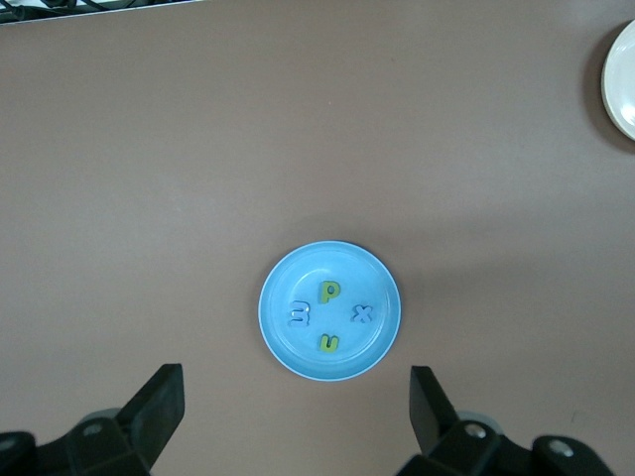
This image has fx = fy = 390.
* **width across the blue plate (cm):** 19.9
